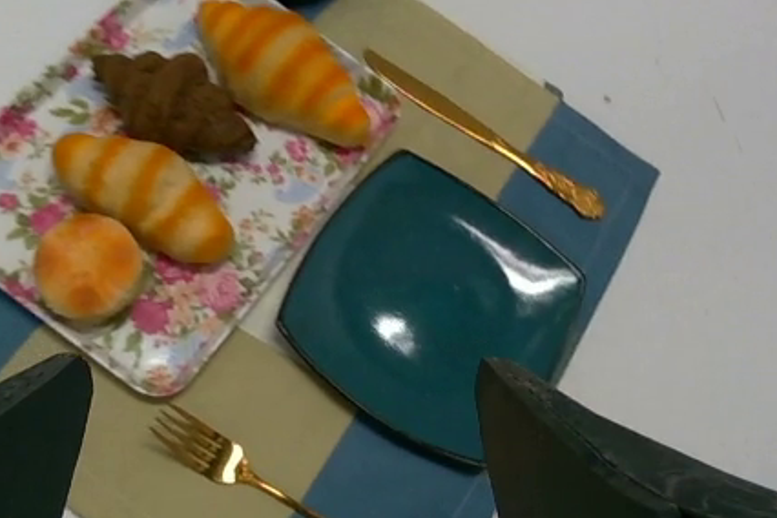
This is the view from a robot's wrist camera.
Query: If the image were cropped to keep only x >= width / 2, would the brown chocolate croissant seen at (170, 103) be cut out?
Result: Yes.
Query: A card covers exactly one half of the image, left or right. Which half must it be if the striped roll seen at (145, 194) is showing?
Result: Right.
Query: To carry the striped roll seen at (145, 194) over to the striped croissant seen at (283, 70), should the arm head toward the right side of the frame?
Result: Yes.
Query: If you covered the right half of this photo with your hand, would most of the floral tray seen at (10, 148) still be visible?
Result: Yes.
